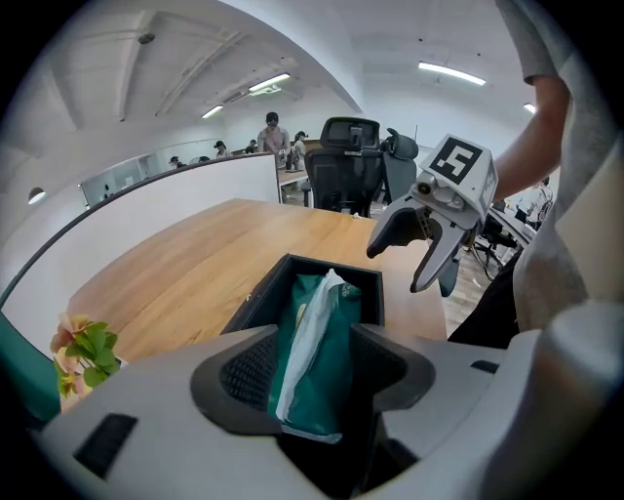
- farther of the spot at (444, 245) and the green tissue pack at (327, 337): The spot at (444, 245)
- camera-to-white tissue at (310, 327) distance: 11.0 cm
- foreground pick, the spot at (387, 165) vs the spot at (294, 117): The spot at (387, 165)
- the spot at (282, 238) depth: 41.7 cm
- direct distance the spot at (359, 302)–the green tissue pack at (327, 337): 6.7 cm
